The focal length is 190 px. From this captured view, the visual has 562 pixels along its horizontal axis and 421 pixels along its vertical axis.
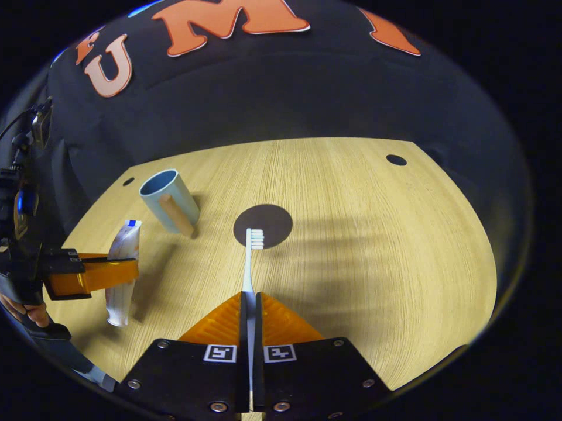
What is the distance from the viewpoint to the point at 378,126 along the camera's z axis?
406mm

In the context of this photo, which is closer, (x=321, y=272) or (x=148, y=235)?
(x=321, y=272)

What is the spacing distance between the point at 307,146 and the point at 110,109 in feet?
2.22

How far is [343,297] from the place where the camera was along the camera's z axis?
0.551ft

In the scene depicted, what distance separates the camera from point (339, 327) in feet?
0.47

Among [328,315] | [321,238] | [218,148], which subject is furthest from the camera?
[218,148]

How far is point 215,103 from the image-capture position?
386mm

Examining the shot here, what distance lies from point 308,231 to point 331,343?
17.8 cm

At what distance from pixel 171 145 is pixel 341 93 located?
1.705ft

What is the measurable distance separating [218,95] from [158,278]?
18.30 inches

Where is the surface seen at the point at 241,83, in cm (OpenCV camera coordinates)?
(-7.5, -34.0, 34.2)

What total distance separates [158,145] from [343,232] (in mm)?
605

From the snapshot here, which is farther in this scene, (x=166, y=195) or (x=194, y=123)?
(x=194, y=123)

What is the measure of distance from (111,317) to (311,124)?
57.0 cm

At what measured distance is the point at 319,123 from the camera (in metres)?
0.42

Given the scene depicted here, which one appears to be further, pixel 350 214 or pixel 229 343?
pixel 350 214

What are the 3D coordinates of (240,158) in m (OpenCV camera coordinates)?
(-0.092, -0.141, 0.421)

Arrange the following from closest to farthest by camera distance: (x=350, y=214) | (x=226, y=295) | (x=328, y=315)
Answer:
(x=328, y=315) < (x=226, y=295) < (x=350, y=214)

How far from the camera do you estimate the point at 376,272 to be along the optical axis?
184 mm

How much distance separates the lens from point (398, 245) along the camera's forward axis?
0.20 m

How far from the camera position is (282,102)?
38.3cm

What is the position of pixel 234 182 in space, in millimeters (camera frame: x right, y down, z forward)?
(-86, -60, 342)

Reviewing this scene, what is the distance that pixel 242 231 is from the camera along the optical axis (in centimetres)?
24.6
